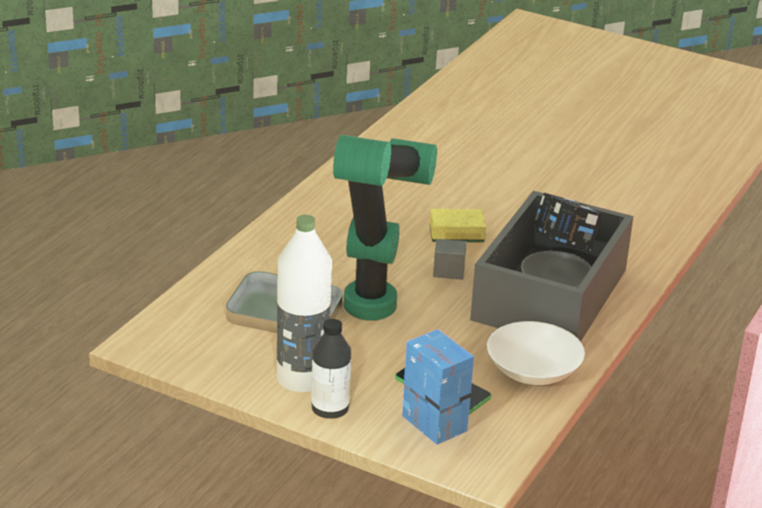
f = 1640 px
How far is the bottle seen at 331,372 from where the picture was taken? (Unit: m)
From where the picture was taken, the bottle seen at 331,372 is about 2.65m away.
is the surface at 728,148 further away than 2m from cam
Yes.
distance from camera to the sponge seen at 457,225? (Unit: m)
The scene depth at the sponge seen at 457,225 is 3.17m.
Which of these two is further from the camera: the bowl seen at 535,352, the surface at 417,98?
Measured from the camera, the farther of the bowl seen at 535,352 and the surface at 417,98 is the surface at 417,98.
I need to know if the box seen at 567,221 is closer than 6m to the camera.
Yes.
